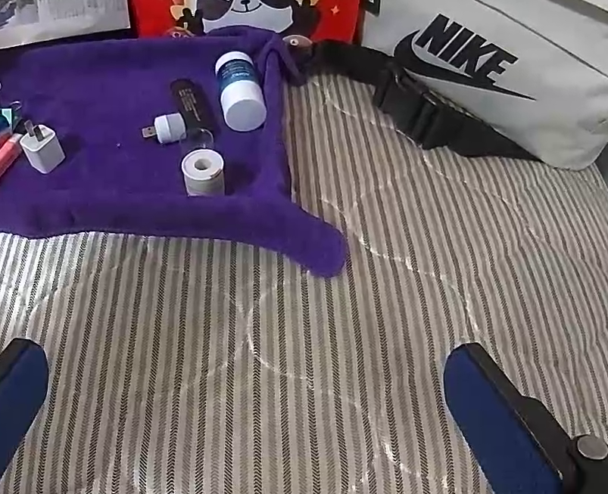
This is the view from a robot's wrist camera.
Q1. Could you figure out which of the spot at (298, 127) and the pale fabric waist bag at (525, 29) is farther away?
A1. spot at (298, 127)

Q2. Need the closer of the spot at (315, 377) and the spot at (602, 276) to the camera.
A2. spot at (315, 377)

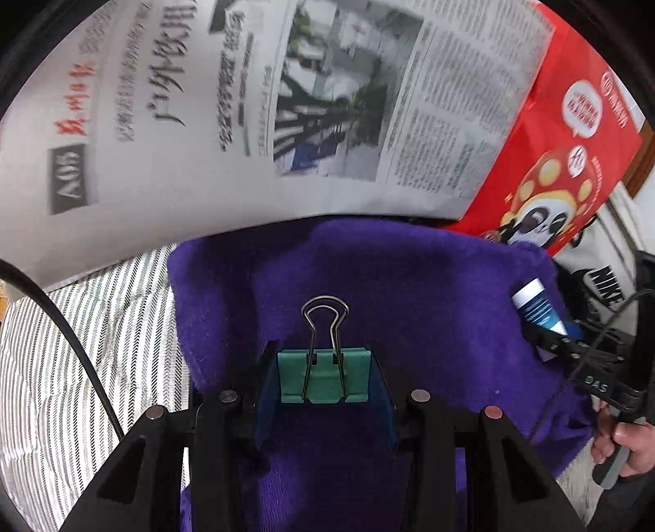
Q3. Could you figure out which of the spot at (314, 398) and the spot at (404, 265) is farther away?
A3. spot at (404, 265)

Q4. Need the closer of the green binder clip at (325, 374) and the spot at (467, 237) to the camera.
A4. green binder clip at (325, 374)

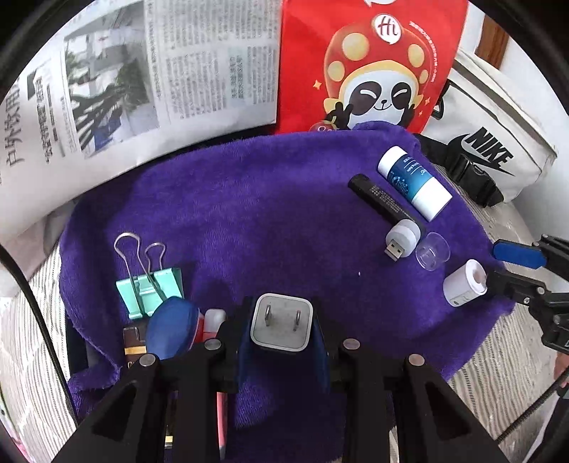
Q5. Could you figure out which of the spot at (353, 205) and the brown chocolate bar at (134, 344) is farther away?
A5. spot at (353, 205)

Q6. Need the closer of the white charger plug at (281, 326) and the purple towel at (249, 214) to the camera.
A6. white charger plug

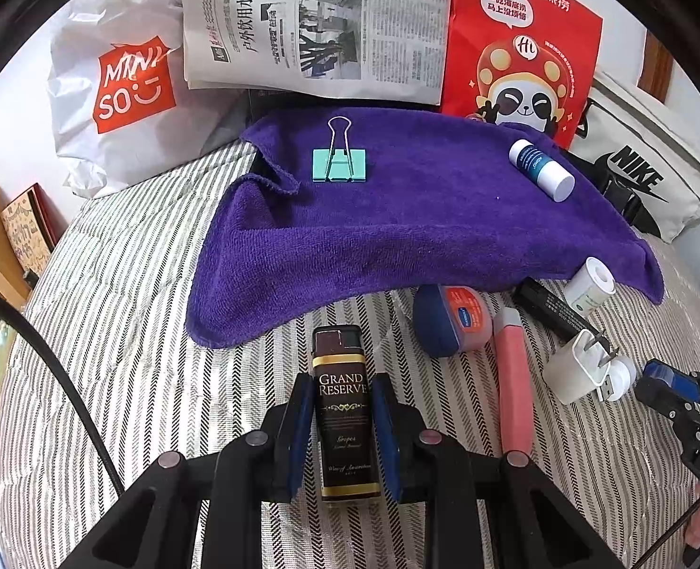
Q7. Could you figure out which of the dark brown Grand Reserve lighter at (345, 407) and the teal binder clip at (341, 165) is farther away?
A7. teal binder clip

Q8. Need the closer of the pink tube at (513, 383) and the blue-and-white bottle at (542, 170) to the camera.
A8. pink tube

